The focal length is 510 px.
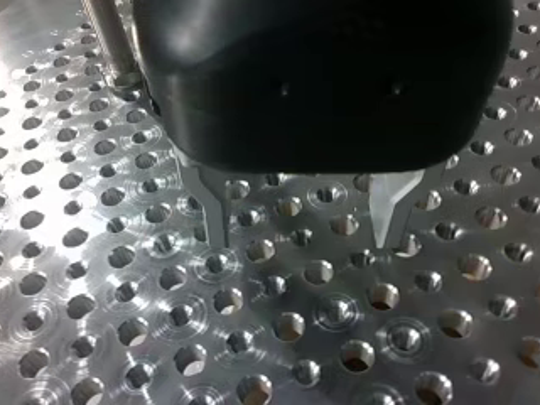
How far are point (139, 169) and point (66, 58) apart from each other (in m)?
0.10

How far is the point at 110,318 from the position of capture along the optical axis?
0.15m

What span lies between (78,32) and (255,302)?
0.19 m

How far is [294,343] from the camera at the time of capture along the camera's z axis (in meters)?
0.14

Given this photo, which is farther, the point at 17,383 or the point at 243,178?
the point at 243,178

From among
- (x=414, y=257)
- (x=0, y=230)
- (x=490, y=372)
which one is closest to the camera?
(x=490, y=372)

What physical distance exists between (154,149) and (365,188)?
0.08m

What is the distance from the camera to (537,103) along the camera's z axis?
0.637 feet

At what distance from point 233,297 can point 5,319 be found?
0.229 feet

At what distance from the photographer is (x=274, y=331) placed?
0.14m

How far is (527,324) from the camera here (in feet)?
0.45

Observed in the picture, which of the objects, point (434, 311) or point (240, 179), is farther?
point (240, 179)

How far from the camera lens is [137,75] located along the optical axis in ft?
0.74

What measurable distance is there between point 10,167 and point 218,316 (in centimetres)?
11.1

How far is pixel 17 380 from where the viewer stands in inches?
5.56

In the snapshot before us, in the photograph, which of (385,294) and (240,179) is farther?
(240,179)

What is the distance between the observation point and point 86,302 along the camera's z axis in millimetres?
156

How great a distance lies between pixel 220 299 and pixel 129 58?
123mm

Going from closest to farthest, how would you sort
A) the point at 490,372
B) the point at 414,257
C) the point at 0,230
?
the point at 490,372
the point at 414,257
the point at 0,230

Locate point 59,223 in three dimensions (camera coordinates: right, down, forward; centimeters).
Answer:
(-7.4, 0.7, 17.9)

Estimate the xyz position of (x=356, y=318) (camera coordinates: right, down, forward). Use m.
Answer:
(0.024, 0.032, 0.143)

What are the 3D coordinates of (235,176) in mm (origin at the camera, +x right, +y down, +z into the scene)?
(-12, -9, 180)

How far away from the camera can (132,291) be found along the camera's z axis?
15.7 cm
